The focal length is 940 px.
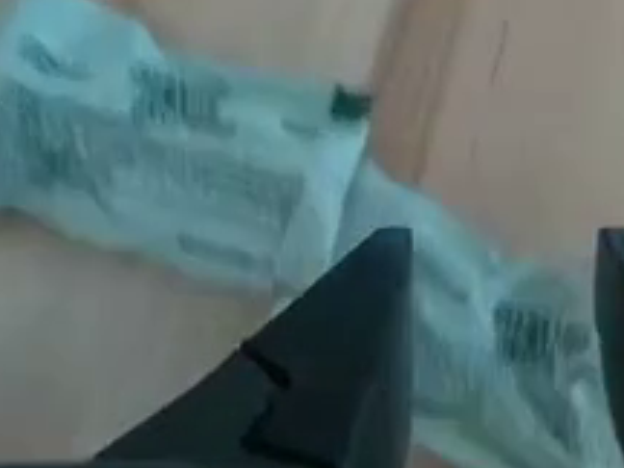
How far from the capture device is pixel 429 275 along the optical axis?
12.5 centimetres

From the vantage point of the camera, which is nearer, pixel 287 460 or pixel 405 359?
pixel 287 460

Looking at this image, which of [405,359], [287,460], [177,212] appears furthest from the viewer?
[177,212]

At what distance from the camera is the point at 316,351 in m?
0.076

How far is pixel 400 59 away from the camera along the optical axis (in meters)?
0.132

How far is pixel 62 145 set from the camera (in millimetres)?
119

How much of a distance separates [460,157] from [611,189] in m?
0.022

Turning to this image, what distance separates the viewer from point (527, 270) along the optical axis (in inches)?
5.01

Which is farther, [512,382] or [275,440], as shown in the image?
[512,382]

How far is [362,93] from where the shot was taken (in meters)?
0.126

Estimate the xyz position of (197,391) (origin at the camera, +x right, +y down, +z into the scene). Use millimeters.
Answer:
(-8, 11, 71)

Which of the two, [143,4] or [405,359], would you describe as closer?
[405,359]

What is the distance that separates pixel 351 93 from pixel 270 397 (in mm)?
64

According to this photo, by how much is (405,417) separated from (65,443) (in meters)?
0.049

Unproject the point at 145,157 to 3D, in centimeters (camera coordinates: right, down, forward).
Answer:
(-2.0, -1.0, 12.0)

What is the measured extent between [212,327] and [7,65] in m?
0.042

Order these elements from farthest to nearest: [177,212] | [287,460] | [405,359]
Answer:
1. [177,212]
2. [405,359]
3. [287,460]

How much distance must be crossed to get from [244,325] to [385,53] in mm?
42

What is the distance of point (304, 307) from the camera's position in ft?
0.280

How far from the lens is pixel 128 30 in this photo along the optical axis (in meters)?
0.123

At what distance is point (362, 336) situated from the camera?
79 mm

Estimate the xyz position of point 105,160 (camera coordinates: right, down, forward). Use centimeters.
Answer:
(-2.5, -0.9, 12.0)
